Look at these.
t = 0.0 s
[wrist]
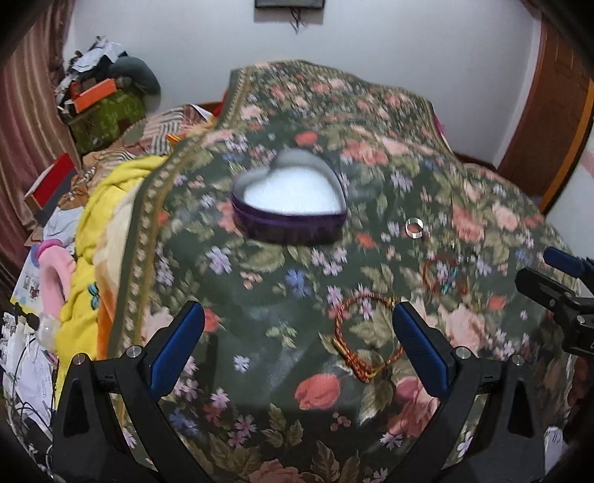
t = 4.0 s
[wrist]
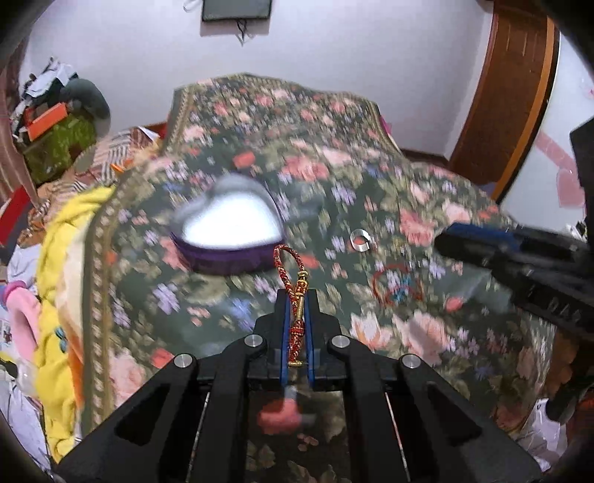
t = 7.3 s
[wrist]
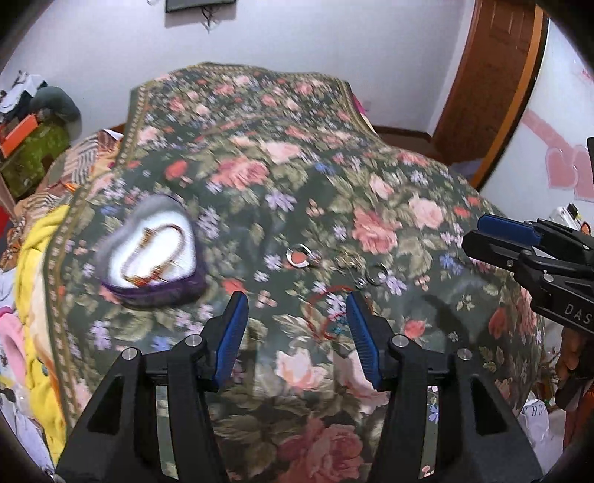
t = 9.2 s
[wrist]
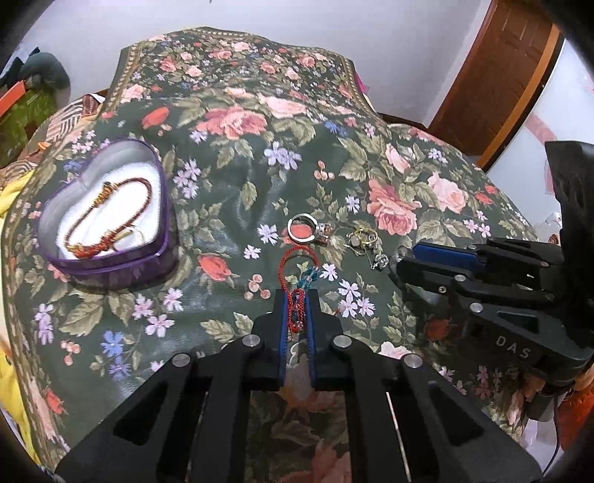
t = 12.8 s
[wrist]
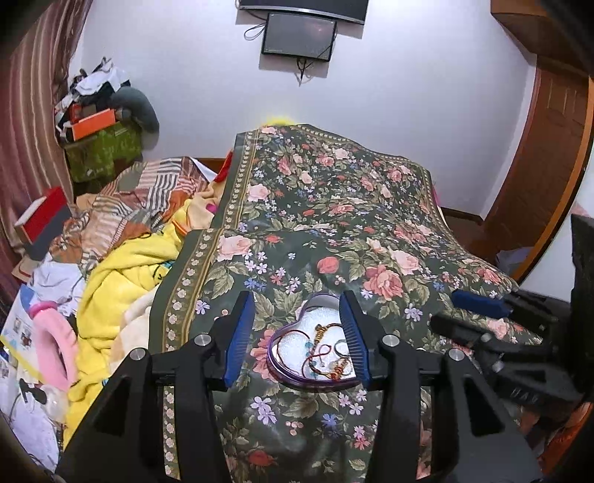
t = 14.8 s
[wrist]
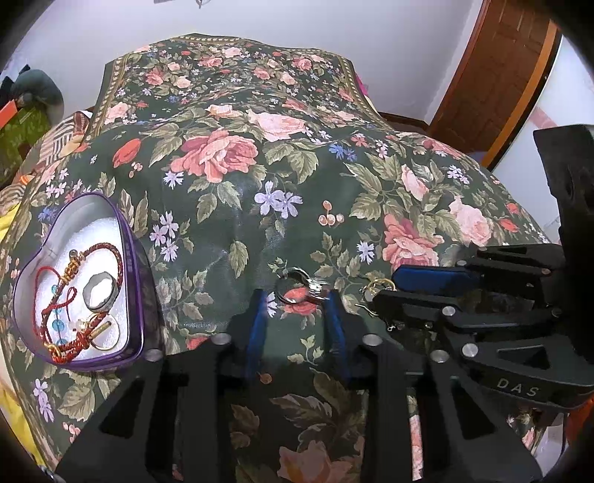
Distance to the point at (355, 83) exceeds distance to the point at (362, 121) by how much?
Roughly 123 millimetres
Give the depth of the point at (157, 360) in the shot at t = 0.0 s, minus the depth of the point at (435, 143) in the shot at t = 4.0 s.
-1747 millimetres
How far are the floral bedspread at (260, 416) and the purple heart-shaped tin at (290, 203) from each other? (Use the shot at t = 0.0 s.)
Roughly 157 millimetres
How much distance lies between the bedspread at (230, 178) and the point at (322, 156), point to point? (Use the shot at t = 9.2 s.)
Roughly 77 millimetres
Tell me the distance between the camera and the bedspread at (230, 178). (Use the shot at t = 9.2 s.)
Roughly 152 millimetres
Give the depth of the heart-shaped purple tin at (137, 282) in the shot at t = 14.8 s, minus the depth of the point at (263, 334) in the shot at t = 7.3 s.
-71 millimetres
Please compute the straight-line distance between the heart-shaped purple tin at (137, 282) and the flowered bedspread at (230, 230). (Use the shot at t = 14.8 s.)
Roughly 59 millimetres
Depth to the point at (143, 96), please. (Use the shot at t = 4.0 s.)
Roughly 990 millimetres
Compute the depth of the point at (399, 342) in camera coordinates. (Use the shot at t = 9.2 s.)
Roughly 125 millimetres
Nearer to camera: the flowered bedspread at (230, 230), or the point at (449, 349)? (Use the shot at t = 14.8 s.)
The point at (449, 349)
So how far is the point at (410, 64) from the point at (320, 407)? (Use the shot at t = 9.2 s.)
Roughly 2060 millimetres
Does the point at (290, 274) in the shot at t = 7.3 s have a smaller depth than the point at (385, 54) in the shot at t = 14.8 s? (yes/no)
Yes
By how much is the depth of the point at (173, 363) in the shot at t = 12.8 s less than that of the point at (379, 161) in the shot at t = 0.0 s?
185 millimetres
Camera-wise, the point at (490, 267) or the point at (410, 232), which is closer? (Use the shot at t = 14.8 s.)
The point at (490, 267)
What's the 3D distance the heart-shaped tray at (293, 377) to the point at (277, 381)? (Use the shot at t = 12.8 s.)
Roughly 29 millimetres
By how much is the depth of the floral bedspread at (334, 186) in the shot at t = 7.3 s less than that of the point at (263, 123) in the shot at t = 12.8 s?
1060 millimetres
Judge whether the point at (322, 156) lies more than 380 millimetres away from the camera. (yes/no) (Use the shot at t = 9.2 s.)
No
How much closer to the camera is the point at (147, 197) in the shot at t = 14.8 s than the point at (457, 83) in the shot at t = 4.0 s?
1174 millimetres
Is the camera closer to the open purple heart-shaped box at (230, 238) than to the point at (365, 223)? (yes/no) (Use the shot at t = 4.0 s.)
Yes
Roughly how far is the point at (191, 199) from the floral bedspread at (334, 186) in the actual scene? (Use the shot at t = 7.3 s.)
Roughly 154 millimetres
